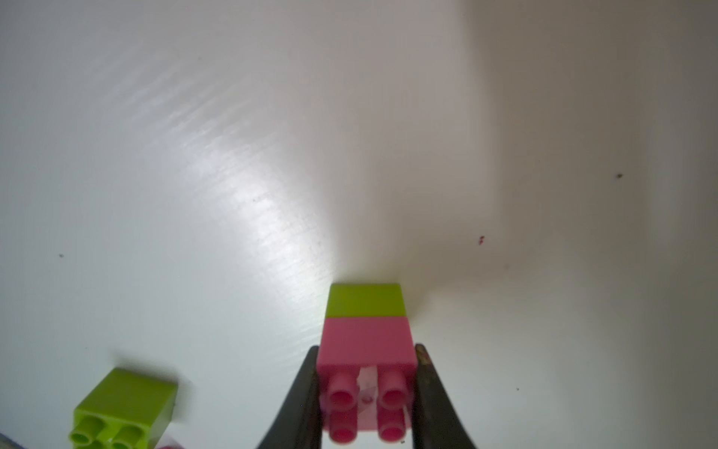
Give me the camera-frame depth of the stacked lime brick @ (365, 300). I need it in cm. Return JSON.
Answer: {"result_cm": 10.3}
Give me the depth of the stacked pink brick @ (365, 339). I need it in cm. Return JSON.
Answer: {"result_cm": 8.3}
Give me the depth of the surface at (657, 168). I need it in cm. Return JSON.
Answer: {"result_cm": 10.6}
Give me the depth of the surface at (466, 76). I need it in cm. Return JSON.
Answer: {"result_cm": 8.8}
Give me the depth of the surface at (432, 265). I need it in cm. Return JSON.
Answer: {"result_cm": 11.6}
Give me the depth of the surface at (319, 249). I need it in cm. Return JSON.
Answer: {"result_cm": 10.8}
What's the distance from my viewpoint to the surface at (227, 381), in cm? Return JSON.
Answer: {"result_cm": 13.2}
